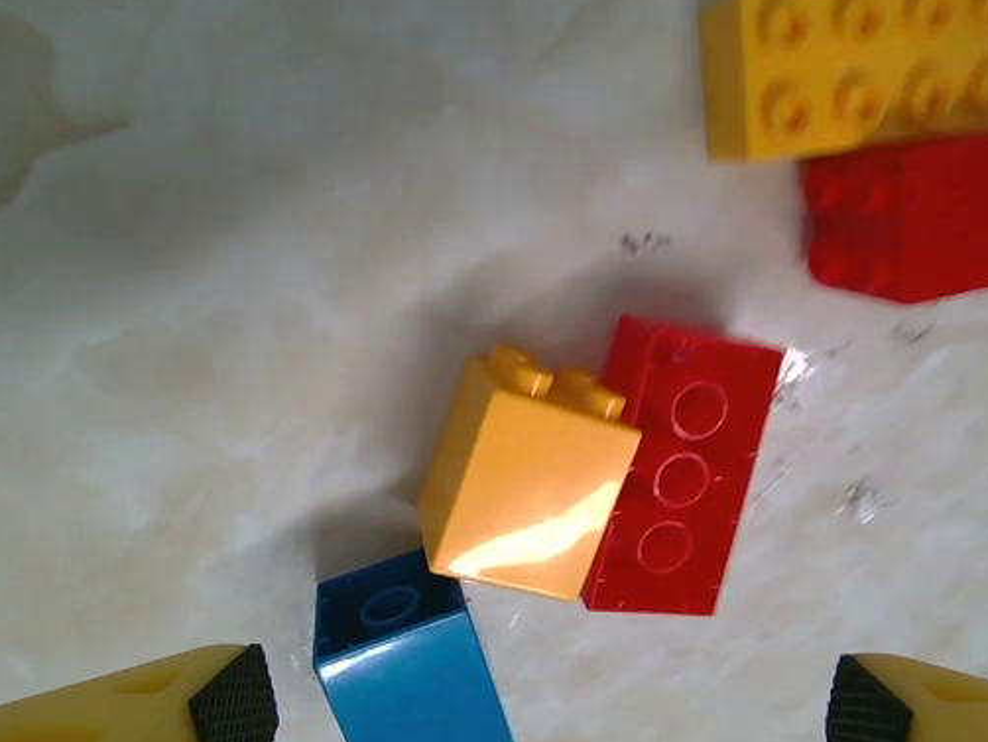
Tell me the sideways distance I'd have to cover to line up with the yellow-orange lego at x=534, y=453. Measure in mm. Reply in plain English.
Measured sideways from the fingers, the position of the yellow-orange lego at x=534, y=453 is 3 millimetres to the left.
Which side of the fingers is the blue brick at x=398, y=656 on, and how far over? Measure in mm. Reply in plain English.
Measured sideways from the fingers, the position of the blue brick at x=398, y=656 is 30 millimetres to the left.
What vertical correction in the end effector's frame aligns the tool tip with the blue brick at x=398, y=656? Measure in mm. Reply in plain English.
The up/down offset of the blue brick at x=398, y=656 from the tool axis, in the end effector's frame, is 39 millimetres down.
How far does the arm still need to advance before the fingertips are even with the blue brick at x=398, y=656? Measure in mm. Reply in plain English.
The approach-axis offset between the TCP and the blue brick at x=398, y=656 is 46 millimetres.
